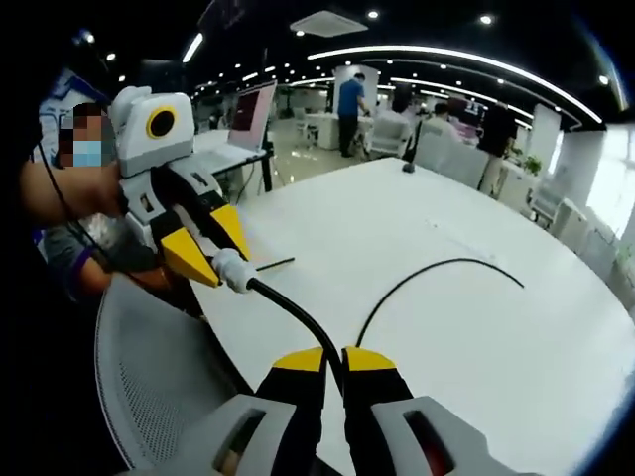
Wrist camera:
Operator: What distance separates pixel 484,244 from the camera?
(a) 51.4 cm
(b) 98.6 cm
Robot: a
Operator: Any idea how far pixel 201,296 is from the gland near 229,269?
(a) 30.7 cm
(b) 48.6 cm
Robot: a
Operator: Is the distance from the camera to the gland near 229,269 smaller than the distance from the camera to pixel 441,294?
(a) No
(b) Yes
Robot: b
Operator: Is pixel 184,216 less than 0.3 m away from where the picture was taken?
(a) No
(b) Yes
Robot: b
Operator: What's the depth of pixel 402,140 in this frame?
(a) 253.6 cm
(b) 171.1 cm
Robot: a
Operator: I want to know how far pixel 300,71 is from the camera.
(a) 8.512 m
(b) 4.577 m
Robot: b
